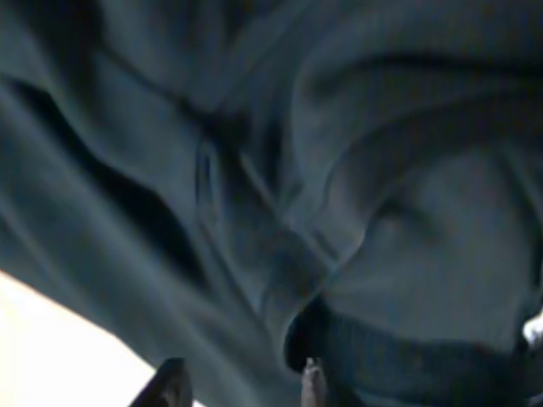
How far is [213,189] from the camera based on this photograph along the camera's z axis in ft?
0.536

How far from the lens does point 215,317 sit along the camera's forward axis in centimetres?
19.5

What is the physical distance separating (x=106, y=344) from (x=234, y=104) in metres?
0.144

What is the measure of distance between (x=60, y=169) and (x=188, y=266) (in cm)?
6.0

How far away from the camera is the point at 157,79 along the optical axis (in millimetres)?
173

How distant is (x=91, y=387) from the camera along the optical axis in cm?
26.3

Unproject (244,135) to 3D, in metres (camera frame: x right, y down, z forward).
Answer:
(-0.008, -0.020, 0.166)

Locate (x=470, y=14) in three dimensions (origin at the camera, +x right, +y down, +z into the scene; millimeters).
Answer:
(50, -48, 140)

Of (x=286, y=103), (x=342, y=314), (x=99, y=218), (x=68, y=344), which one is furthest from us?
(x=68, y=344)

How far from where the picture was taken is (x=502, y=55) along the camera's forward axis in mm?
141

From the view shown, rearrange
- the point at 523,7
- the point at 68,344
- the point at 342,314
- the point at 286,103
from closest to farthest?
the point at 523,7
the point at 286,103
the point at 342,314
the point at 68,344

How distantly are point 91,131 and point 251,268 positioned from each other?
65mm

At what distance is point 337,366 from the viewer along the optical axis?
185 mm

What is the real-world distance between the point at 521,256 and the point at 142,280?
0.436 feet

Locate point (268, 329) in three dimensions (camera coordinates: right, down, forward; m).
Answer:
(-0.001, 0.041, 0.181)

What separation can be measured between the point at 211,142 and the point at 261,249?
36 mm

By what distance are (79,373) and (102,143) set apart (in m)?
0.144

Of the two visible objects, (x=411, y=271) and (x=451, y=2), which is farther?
(x=411, y=271)

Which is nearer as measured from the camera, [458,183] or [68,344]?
[458,183]

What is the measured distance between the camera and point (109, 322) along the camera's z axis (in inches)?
8.94

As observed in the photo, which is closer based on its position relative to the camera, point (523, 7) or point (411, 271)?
point (523, 7)

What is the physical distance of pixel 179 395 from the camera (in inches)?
3.08

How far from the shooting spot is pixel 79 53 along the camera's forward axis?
0.569 feet
